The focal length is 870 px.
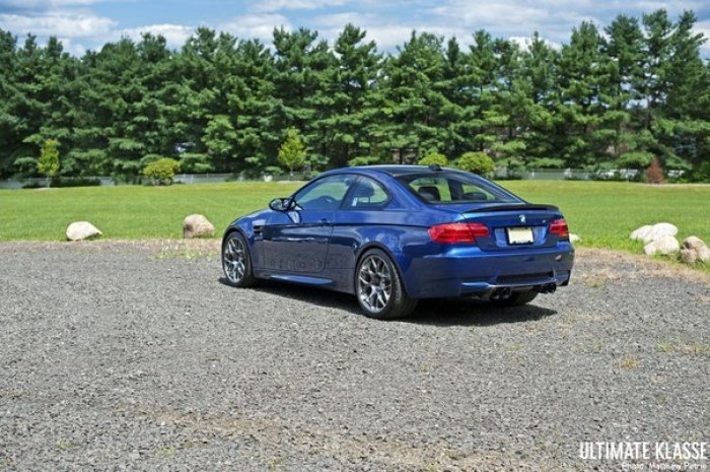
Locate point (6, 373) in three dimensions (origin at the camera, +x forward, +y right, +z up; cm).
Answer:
(656, -263, -103)

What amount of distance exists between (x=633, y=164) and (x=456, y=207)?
66365mm

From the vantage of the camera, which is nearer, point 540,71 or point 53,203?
point 53,203

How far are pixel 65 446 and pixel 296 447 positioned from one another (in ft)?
4.22

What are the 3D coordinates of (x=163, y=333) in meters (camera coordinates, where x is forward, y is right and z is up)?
(8.02, -1.76, -0.90)

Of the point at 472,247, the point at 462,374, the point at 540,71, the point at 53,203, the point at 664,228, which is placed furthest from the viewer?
the point at 540,71

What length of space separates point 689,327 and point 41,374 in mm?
5854

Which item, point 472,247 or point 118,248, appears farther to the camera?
point 118,248

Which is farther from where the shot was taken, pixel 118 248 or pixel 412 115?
pixel 412 115

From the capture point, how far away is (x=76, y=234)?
18.2 metres

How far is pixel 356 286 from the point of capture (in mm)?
9094

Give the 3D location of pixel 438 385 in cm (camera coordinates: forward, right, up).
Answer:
(611, 59, -105)

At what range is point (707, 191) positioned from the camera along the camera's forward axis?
51.9 m

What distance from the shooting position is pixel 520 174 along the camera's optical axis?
74.2 m

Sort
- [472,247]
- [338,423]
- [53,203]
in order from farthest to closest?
[53,203] → [472,247] → [338,423]

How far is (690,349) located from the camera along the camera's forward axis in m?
7.32

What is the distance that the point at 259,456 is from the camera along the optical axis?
4641 mm

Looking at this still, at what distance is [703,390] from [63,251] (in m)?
12.7

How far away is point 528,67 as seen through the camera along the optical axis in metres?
77.1

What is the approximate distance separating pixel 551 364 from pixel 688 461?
86.9 inches

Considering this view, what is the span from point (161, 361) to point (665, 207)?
3091cm

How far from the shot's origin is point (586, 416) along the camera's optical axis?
5340mm

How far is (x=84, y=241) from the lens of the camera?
18.0m
